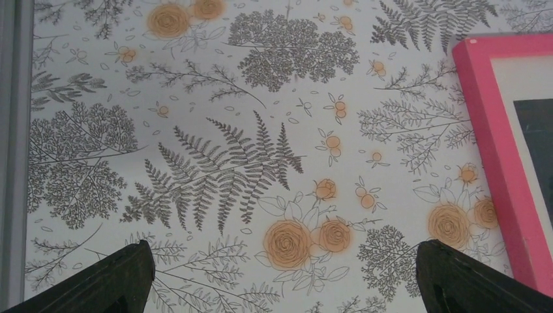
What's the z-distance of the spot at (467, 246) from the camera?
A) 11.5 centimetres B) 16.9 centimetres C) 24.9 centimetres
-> C)
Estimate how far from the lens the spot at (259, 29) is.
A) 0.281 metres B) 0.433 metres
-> A)
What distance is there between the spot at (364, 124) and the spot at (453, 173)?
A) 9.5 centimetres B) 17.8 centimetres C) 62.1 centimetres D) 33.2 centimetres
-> A)
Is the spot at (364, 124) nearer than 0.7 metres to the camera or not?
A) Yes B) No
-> A)
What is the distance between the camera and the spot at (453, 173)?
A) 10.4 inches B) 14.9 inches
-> A)
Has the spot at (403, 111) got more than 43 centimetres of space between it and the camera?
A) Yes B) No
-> B)
